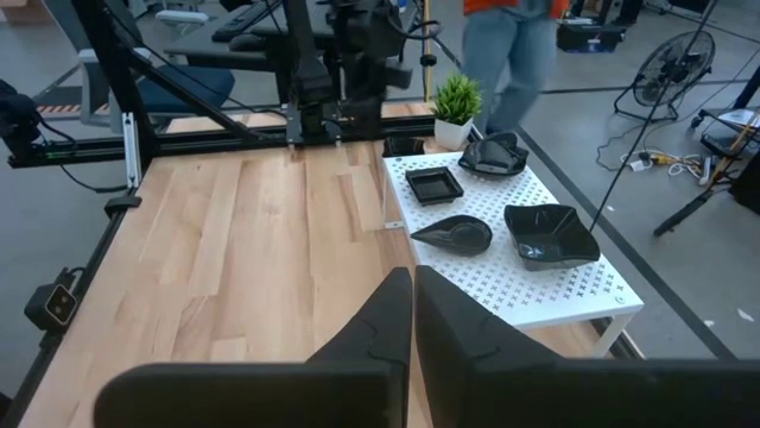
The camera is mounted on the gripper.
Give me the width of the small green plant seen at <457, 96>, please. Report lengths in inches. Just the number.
3.7
